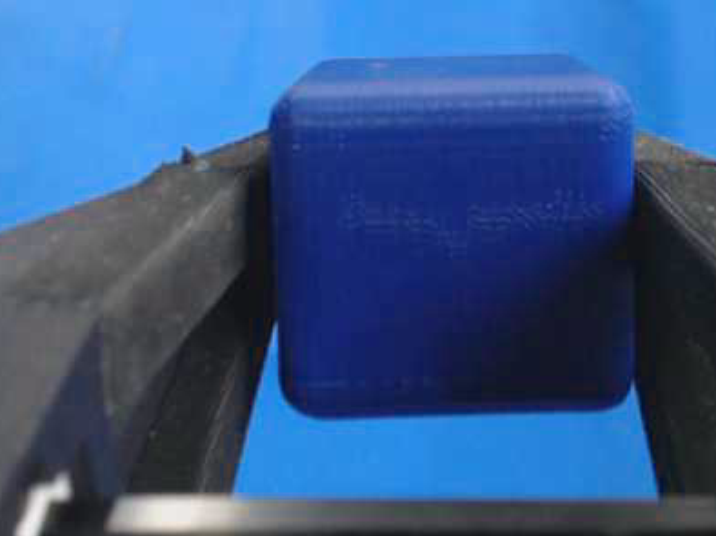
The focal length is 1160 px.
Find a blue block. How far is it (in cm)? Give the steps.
Location: (455, 191)
Endpoints: (274, 239), (623, 231)
Size in the image = √((623 − 274)² + (239 − 231)²) = 349 px
Actual size ≈ 4.1 cm
Distance = focal length × actual size ÷ size in the image = 1160 × 4.1 ÷ 349 = 13.6 cm
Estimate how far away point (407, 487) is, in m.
0.394
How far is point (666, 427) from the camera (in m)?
0.135
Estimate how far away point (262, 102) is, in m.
0.500
